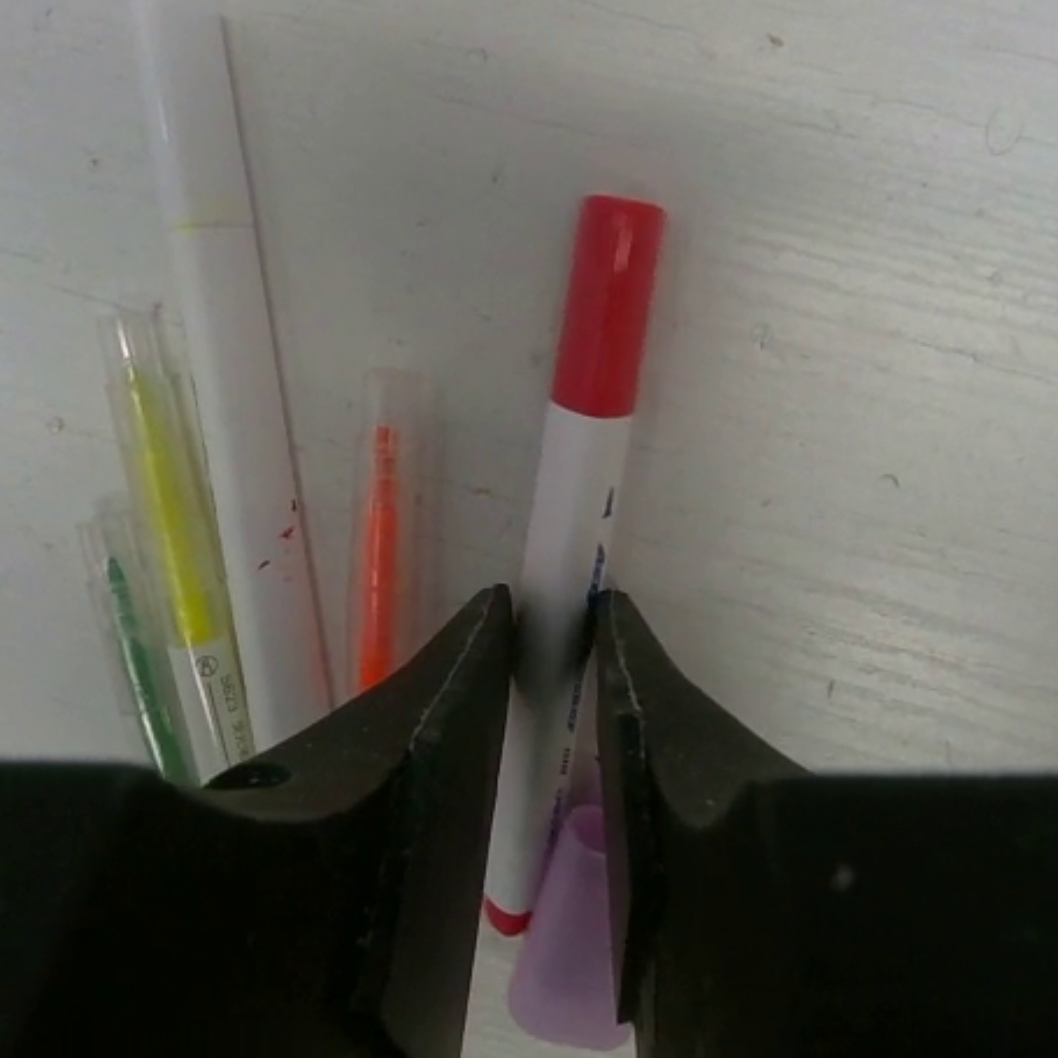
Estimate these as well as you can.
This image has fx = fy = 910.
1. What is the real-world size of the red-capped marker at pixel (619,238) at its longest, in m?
It's about 0.120 meters long.
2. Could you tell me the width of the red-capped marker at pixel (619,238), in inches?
Around 0.5 inches, I'd say.
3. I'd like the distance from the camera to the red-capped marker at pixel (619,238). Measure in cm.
12.5 centimeters from the camera.
